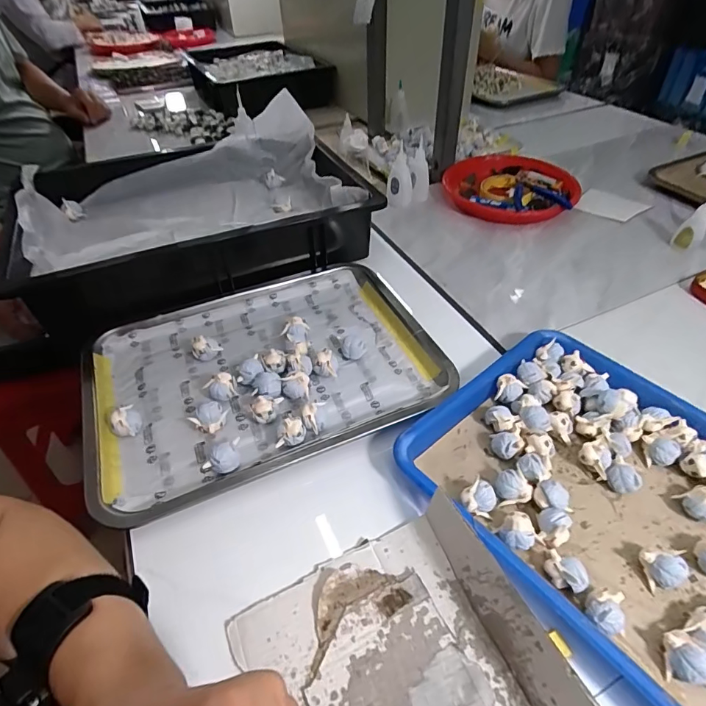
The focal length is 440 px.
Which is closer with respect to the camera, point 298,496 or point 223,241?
point 298,496

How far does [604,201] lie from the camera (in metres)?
0.705

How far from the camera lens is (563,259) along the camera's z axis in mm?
616

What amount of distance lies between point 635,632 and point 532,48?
1.503 metres

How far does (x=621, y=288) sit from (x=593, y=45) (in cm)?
213.9

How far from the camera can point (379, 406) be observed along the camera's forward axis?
436 millimetres

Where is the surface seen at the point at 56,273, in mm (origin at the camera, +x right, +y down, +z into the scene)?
(-331, -89, 489)

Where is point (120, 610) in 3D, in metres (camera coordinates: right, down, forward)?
(-0.129, 0.143, 0.243)

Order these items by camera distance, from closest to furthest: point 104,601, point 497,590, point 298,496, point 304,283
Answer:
1. point 104,601
2. point 497,590
3. point 298,496
4. point 304,283

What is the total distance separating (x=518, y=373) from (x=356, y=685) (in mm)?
290

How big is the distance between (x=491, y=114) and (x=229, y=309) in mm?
933

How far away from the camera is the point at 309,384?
0.443m

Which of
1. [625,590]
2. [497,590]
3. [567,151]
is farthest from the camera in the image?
[567,151]

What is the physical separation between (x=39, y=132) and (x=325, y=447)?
211.3cm

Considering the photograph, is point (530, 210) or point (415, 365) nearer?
point (415, 365)

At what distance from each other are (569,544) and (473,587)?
0.294 ft

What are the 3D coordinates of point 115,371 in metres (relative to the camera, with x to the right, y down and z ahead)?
(-0.269, 0.021, 0.495)

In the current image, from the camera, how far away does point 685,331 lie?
51.3 centimetres

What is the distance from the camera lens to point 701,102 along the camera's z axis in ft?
6.029

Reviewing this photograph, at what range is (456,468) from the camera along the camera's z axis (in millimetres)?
382

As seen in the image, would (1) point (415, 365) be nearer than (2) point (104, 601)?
No

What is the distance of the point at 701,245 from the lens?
593 mm

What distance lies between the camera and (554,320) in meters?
0.518
